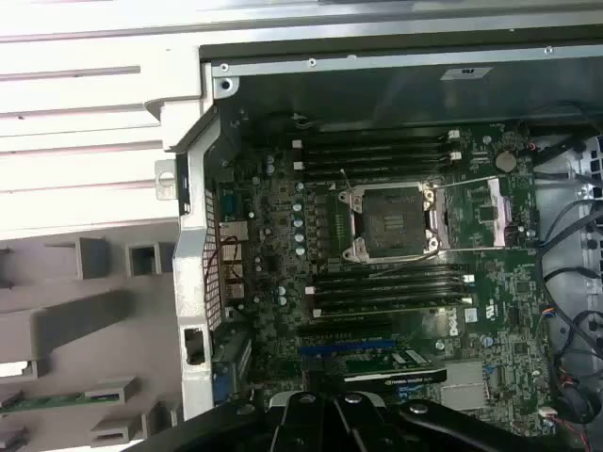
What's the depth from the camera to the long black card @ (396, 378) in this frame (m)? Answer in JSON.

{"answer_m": 0.285}

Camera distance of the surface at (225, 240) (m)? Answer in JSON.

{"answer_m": 0.328}

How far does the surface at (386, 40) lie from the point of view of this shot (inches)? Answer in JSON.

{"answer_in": 8.4}

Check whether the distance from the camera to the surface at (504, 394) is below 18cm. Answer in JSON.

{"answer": false}

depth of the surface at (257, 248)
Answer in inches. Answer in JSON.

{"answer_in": 14.1}

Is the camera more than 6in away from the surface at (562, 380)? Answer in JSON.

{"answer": true}

